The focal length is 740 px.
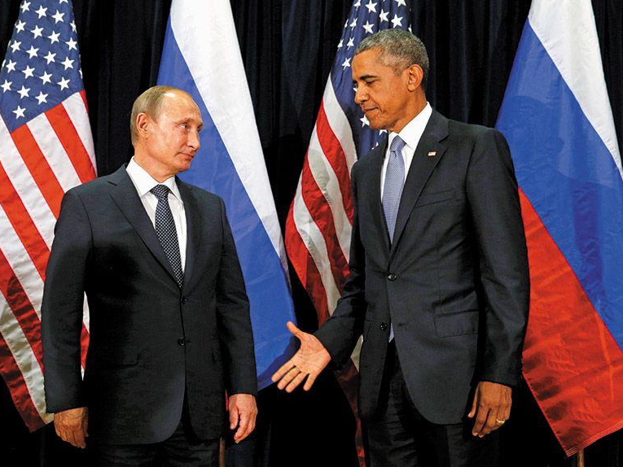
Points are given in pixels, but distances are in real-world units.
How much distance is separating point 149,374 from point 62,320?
0.27 m

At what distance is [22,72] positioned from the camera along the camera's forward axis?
2950 mm

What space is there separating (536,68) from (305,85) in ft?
3.29

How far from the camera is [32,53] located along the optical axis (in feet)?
9.73

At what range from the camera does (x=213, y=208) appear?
7.31 ft

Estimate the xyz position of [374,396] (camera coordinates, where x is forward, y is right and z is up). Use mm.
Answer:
(2042, 174, -452)

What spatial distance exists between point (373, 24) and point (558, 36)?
28.6 inches

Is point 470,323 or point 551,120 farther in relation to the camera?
point 551,120

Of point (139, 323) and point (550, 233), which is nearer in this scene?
point (139, 323)

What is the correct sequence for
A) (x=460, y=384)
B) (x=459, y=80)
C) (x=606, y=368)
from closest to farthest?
(x=460, y=384) < (x=606, y=368) < (x=459, y=80)

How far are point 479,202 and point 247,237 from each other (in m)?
1.14

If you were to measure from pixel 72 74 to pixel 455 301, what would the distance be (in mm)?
1877

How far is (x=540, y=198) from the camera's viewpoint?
2.87m

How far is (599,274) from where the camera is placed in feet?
9.29

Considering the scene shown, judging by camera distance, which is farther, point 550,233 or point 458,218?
point 550,233

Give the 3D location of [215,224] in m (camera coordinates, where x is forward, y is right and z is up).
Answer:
(2.20, -0.29, 0.03)

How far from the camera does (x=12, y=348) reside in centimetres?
284

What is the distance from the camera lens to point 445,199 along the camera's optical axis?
202 centimetres

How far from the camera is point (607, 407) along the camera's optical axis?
9.08 feet

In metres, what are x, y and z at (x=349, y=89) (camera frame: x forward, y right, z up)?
(2.98, 0.15, 0.58)

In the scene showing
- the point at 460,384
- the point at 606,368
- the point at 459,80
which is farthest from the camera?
the point at 459,80

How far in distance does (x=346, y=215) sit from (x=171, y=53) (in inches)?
38.3

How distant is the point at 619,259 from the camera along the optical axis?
111 inches
